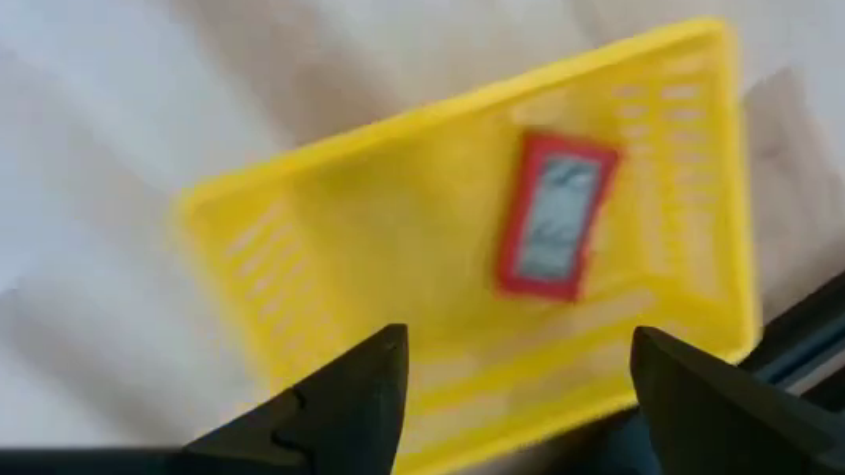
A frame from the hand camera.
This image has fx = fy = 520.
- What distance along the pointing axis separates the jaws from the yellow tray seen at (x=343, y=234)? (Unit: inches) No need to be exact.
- about 4 inches
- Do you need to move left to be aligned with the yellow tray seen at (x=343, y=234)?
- yes
